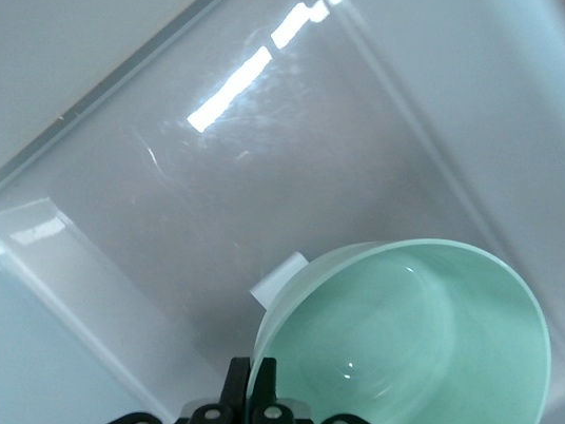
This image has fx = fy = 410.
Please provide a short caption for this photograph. A gripper holds the rim of a pale green container above a smooth, shiny plastic surface.
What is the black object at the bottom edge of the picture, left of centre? A robotic gripper
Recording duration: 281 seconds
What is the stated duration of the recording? 281 seconds
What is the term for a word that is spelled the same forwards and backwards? Such a word is called a palindrome.
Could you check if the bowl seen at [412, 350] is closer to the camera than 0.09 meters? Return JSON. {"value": false}
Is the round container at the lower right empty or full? The round container appears to be empty.
